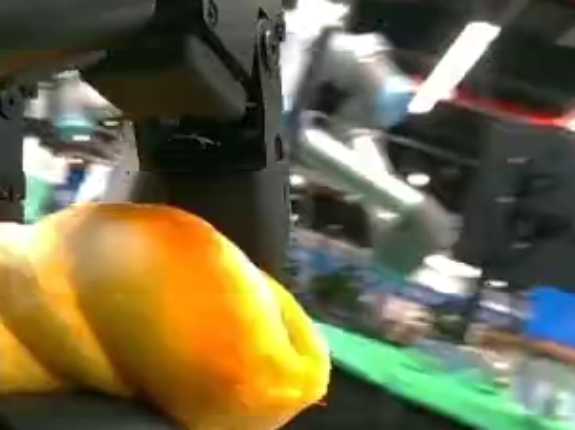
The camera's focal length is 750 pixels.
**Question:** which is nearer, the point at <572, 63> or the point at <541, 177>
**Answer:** The nearer one is the point at <541, 177>.

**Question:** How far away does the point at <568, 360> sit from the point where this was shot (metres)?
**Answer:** Estimated at 1.11 m.

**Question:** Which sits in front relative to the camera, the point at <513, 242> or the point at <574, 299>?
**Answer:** The point at <574, 299> is nearer.

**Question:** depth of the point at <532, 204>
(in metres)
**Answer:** The point at <532, 204> sits about 2.70 m away.

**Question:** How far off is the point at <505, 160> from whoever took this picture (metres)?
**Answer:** It's 2.78 m away.

